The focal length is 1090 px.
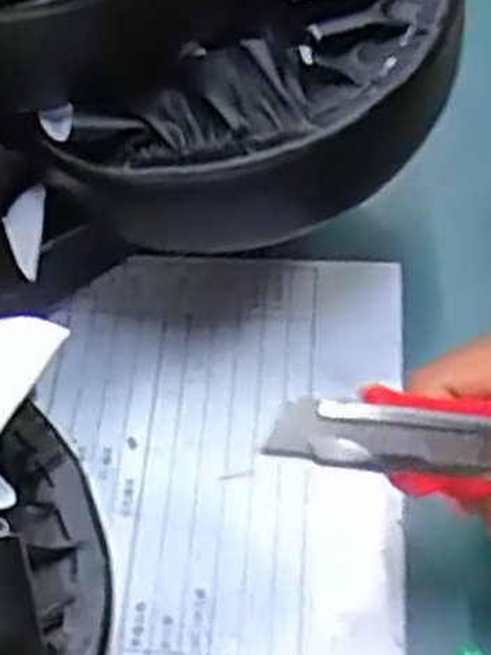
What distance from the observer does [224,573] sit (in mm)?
389

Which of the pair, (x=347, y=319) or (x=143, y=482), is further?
(x=347, y=319)

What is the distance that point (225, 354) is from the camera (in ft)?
1.46

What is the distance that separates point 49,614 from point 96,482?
0.311 ft

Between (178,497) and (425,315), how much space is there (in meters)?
0.13

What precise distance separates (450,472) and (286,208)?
0.11 meters

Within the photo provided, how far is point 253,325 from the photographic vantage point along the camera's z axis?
0.45 meters

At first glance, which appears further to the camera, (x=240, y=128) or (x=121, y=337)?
(x=121, y=337)

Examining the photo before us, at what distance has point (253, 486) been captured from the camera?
408 mm

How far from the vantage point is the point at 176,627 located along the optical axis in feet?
1.24

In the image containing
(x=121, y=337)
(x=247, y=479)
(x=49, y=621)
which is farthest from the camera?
(x=121, y=337)

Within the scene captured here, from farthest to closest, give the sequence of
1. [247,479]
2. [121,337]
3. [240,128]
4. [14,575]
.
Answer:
[121,337] > [247,479] > [240,128] > [14,575]

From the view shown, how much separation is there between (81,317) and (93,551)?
0.15 meters

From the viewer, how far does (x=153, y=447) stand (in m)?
0.42

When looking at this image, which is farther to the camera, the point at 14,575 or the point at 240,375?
the point at 240,375

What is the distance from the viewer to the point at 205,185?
1.206 ft

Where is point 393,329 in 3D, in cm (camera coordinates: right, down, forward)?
(6.0, 0.1, 45.3)

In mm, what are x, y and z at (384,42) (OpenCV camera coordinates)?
(47, -97, 380)

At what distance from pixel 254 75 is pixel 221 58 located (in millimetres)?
17

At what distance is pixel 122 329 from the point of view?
453 millimetres

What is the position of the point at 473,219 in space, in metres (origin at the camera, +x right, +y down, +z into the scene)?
(0.100, -0.047, 0.486)

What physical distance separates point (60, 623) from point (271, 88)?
18.4 cm

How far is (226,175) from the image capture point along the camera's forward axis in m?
0.36
